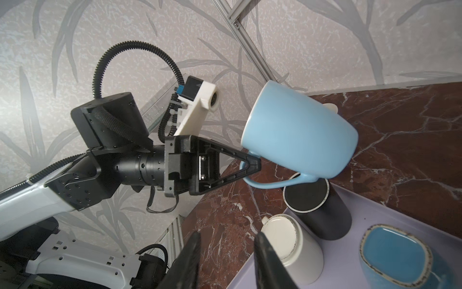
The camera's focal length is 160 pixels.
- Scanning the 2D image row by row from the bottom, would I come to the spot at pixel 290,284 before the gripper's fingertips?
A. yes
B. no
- A. yes
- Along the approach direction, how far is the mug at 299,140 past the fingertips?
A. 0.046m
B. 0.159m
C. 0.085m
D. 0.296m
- C. 0.085m
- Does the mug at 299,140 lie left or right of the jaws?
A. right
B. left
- A. right
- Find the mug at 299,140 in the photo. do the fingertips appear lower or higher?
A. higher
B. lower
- B. lower
